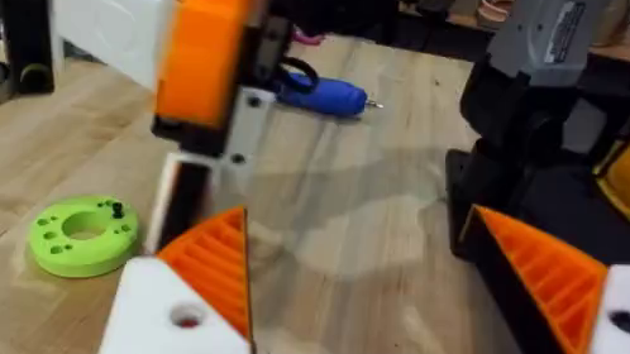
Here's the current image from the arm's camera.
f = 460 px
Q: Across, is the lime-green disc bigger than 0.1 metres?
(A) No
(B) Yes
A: A
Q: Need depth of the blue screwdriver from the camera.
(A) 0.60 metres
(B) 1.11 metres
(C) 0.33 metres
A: A
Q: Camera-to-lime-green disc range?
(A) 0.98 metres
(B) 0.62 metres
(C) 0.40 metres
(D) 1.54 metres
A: C
